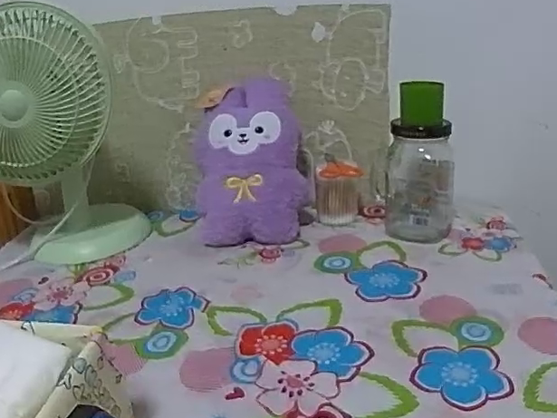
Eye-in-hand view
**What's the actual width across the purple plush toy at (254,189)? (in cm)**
The purple plush toy at (254,189): about 12.6 centimetres.

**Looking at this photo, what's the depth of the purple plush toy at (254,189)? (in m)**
0.670 metres from the camera.

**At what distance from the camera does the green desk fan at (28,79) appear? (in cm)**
Its depth is about 51.9 centimetres.

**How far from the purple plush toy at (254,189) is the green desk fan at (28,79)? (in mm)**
About 303 millimetres apart.

